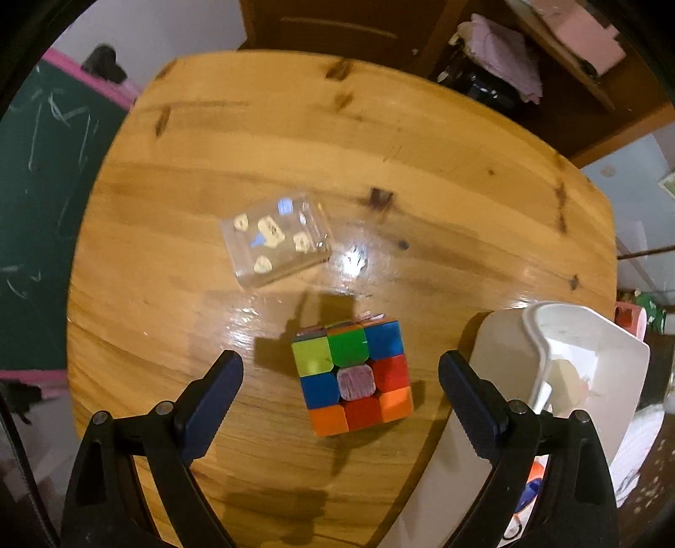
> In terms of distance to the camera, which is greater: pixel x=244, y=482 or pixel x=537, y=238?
pixel x=537, y=238
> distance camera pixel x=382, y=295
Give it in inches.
7.0 in
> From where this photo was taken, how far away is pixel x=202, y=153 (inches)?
6.8 in
